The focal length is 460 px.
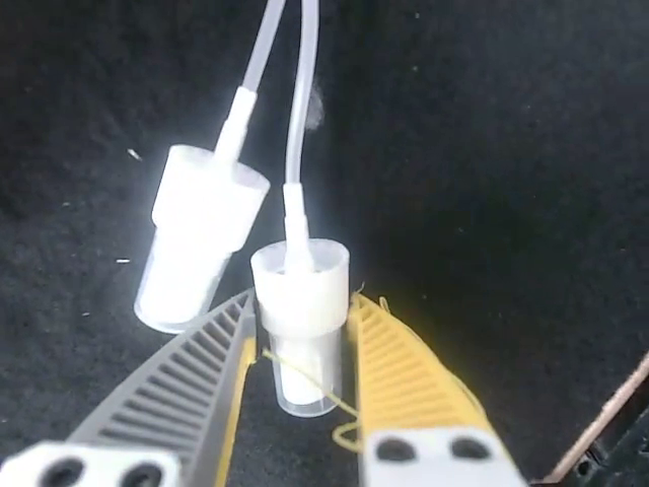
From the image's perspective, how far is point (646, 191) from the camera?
0.116m

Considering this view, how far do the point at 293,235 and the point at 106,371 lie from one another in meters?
0.075

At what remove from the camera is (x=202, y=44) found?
0.115 meters

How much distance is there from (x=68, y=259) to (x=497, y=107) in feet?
0.397

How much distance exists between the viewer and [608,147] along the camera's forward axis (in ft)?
0.375

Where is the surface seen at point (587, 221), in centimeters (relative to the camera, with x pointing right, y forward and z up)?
(7.1, 11.9, 0.4)

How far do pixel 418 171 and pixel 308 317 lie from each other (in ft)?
0.153

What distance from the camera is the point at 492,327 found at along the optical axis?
12.8 cm

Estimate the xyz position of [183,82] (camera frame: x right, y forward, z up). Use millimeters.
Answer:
(-33, 117, 39)

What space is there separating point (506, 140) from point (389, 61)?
3.5 centimetres

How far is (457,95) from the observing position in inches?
4.47

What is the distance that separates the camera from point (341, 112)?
0.381 ft

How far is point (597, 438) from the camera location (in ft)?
0.439

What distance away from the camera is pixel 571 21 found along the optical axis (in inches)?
4.25

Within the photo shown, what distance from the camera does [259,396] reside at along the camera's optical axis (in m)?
0.137

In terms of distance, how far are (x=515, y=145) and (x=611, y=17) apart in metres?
0.035

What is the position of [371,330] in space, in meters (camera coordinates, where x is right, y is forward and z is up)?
(0.014, 0.109, -0.022)

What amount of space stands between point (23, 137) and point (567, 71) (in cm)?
13.8
